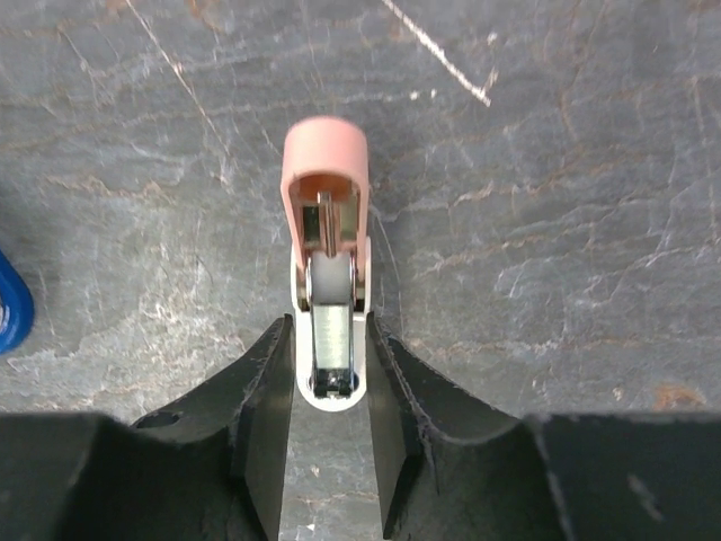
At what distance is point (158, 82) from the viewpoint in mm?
179

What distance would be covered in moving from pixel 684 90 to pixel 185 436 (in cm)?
20.6

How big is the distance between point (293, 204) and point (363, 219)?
19 millimetres

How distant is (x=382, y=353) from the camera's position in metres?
0.111

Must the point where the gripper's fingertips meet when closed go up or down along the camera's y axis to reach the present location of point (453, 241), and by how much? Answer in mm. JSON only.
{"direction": "up", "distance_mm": 28}

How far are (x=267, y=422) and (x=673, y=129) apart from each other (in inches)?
7.20

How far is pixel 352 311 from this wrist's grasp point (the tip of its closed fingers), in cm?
1.0

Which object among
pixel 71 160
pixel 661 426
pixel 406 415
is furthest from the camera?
pixel 71 160

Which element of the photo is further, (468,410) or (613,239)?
(613,239)

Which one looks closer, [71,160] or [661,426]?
[661,426]

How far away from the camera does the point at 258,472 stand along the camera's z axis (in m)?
0.075

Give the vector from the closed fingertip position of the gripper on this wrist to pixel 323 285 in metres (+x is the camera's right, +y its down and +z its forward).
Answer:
(-0.001, -0.013, -0.002)

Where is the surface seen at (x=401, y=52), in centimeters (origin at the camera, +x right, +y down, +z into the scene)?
(1.5, -8.0, 18.0)

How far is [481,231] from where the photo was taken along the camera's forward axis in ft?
0.613

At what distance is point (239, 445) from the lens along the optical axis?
62 millimetres

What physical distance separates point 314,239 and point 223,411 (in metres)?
0.066

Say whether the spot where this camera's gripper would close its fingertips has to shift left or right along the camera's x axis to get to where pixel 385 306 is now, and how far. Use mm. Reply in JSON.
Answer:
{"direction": "right", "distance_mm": 19}

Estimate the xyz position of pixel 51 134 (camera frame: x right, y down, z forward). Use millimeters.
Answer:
(-119, -52, 180)

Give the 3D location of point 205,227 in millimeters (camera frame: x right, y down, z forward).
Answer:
(-60, -17, 184)

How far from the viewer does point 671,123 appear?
185 millimetres

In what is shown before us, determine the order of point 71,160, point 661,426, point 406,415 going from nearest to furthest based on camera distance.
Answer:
1. point 661,426
2. point 406,415
3. point 71,160

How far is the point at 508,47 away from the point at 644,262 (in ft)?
0.312

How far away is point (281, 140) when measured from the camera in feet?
0.597

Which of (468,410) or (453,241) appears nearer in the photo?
(468,410)

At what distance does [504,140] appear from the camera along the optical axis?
0.184 metres

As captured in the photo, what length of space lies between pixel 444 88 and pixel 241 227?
92 mm

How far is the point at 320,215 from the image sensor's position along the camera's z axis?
0.125 meters
